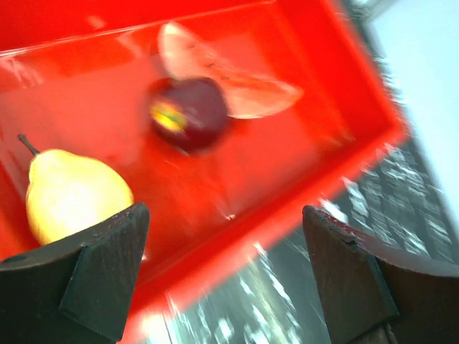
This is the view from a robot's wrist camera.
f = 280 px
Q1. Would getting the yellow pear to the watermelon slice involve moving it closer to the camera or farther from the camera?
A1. Farther.

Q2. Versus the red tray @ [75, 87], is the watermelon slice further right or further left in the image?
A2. Right.

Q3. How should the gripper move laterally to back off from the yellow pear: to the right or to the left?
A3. Right.

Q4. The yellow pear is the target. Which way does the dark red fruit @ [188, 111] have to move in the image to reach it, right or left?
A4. Left.

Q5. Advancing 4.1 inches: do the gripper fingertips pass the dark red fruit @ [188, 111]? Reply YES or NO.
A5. NO.

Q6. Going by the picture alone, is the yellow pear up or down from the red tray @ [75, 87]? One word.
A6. Down.

